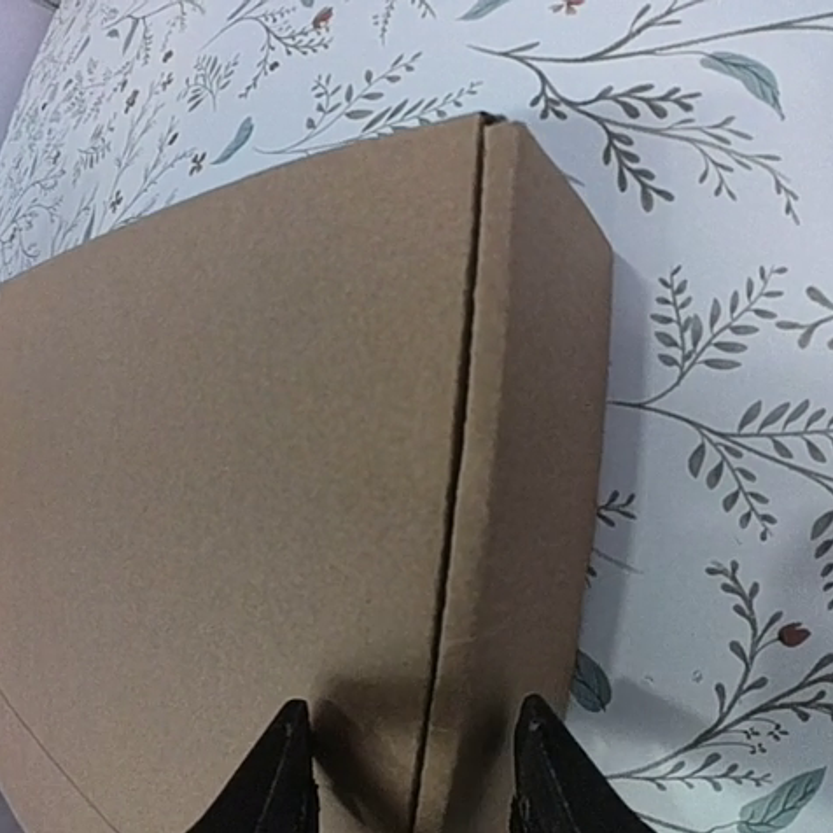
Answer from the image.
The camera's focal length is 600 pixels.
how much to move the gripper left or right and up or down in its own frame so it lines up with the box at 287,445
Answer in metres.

left: 0.021 m, up: 0.041 m

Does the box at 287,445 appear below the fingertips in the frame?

no

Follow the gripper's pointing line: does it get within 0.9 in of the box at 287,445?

no

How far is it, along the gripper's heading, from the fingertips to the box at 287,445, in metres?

0.026 m

